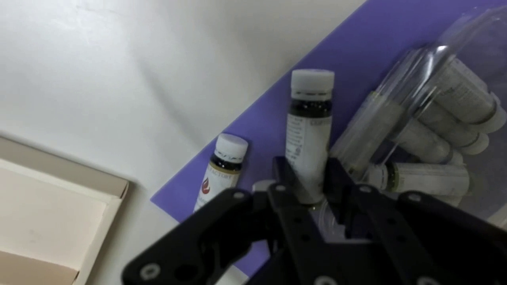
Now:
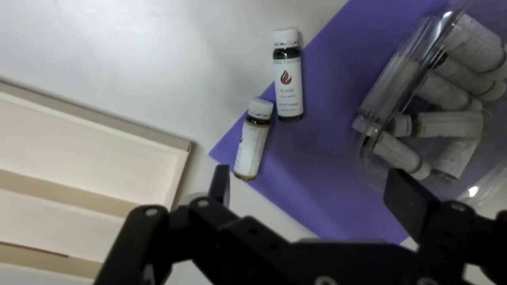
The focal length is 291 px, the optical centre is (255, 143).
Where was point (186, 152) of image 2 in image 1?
[118, 199]
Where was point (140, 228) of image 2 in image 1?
on the gripper
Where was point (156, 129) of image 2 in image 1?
[76, 161]
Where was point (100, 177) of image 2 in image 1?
out of view
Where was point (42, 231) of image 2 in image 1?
out of view
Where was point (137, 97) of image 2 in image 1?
[50, 117]
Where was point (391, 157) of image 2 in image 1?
hidden
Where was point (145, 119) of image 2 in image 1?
[60, 147]
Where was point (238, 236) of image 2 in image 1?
on the gripper
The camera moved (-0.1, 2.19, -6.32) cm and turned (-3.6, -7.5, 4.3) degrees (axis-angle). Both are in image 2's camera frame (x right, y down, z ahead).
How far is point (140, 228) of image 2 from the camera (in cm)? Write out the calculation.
In image 1: it moves with the camera, so can't triangulate
Depth by eye ≈ 9.8 cm
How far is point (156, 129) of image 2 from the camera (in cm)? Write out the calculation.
In image 1: (76, 161)
Lens distortion: small
Without the rotation = (76, 161) rotated by (3.6, 7.5, -4.3) degrees = (126, 153)
Disparity in x = 126 - 156 = -30 px
Pixels from centre = 126 - 255 = -129 px
Depth = (focal length × move right - pixels from centre × move ahead) / disparity = (291 × (-0.1) - (-129) × (-6.32)) / (-30) = (-29.1 - 815.28) / (-30) = -844.38 / (-30) = 28.1 cm
